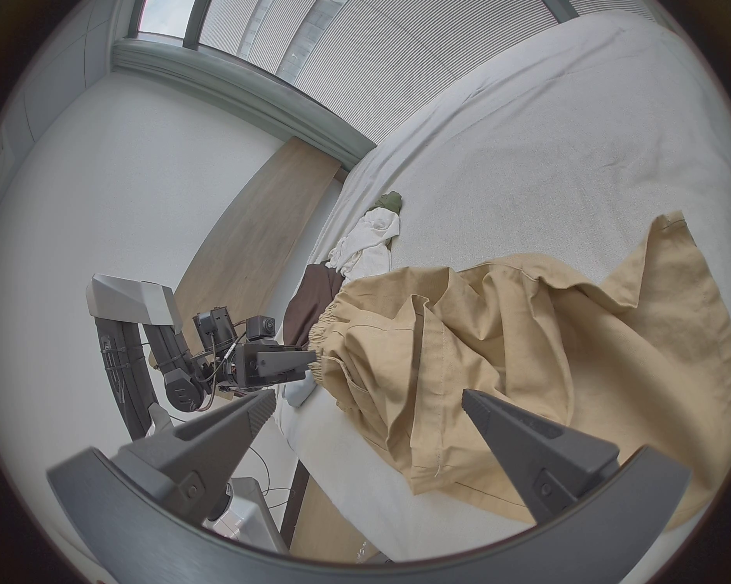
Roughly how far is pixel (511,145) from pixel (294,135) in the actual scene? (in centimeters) roughly 134.4 centimeters
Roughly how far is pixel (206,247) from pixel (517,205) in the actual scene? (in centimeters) roughly 104.6 centimeters
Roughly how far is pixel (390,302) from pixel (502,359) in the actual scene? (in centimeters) roughly 15.2 centimeters
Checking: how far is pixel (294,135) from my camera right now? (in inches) That's 42.0 inches.
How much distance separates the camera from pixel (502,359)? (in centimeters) It's 14.7 centimeters away.
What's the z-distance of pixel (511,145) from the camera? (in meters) The depth is 0.232 meters.
